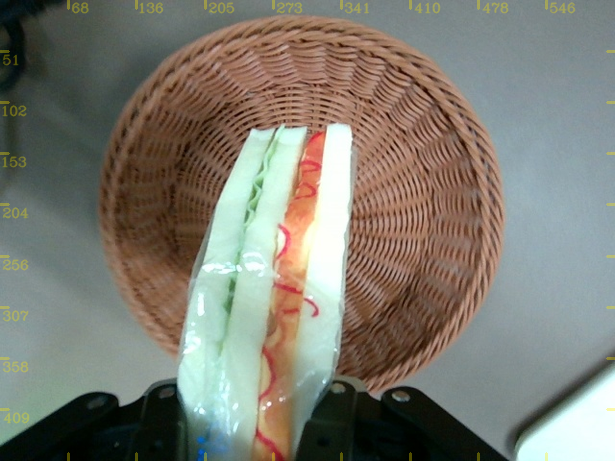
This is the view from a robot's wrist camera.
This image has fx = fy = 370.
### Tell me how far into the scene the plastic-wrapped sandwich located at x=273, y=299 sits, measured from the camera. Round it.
roughly 12 cm

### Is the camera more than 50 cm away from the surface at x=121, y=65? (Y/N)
N

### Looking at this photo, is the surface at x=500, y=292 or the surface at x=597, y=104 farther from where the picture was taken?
the surface at x=500, y=292

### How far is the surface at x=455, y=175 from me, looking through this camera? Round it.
roughly 27 cm

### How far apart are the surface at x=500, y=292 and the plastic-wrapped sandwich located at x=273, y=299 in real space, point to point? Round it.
roughly 29 cm

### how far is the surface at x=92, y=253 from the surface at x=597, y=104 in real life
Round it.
roughly 44 cm

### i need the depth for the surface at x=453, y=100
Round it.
roughly 24 cm

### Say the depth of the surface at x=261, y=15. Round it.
roughly 28 cm

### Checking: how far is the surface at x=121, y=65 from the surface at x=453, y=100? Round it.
roughly 25 cm

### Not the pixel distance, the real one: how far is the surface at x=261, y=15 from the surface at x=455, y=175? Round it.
roughly 19 cm

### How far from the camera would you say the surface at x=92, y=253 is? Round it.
roughly 34 cm

